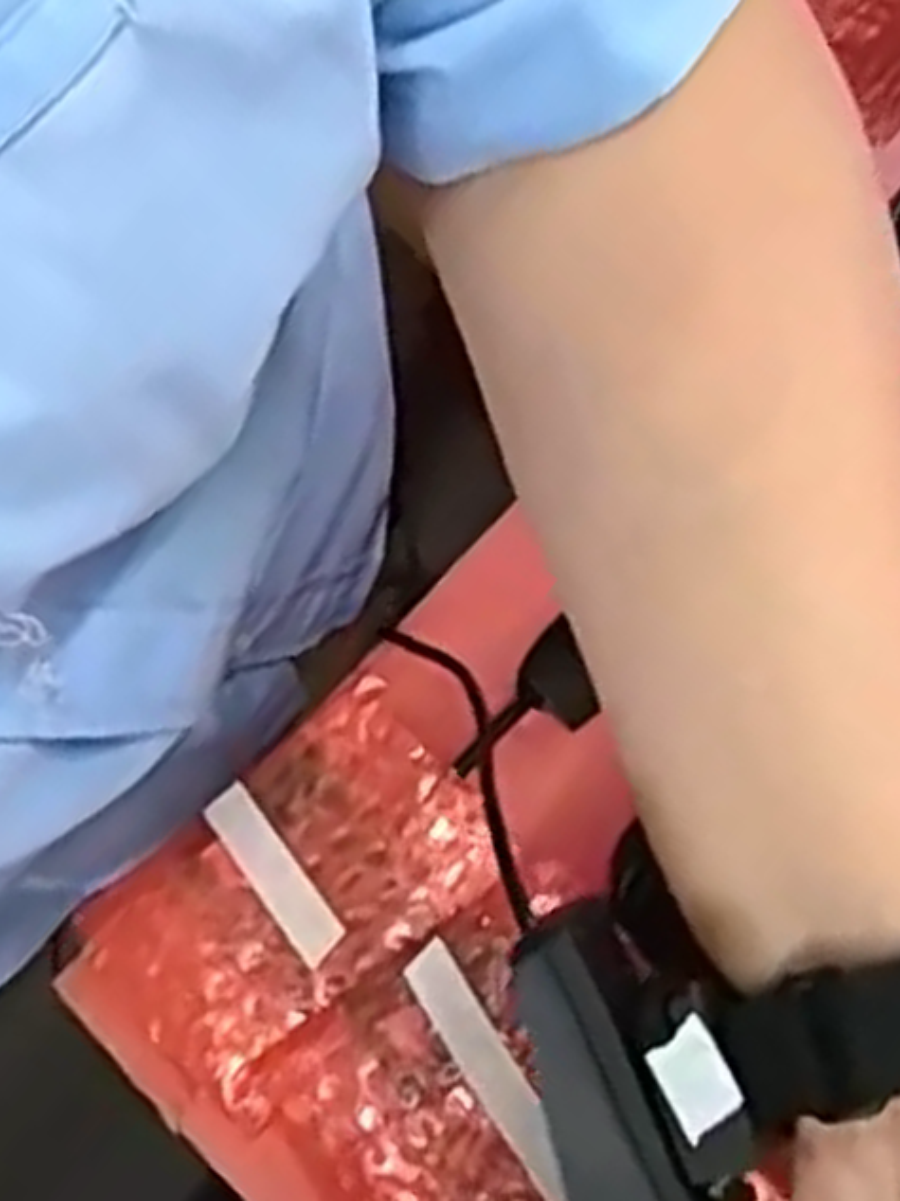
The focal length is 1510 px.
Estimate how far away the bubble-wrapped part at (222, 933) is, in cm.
38.1
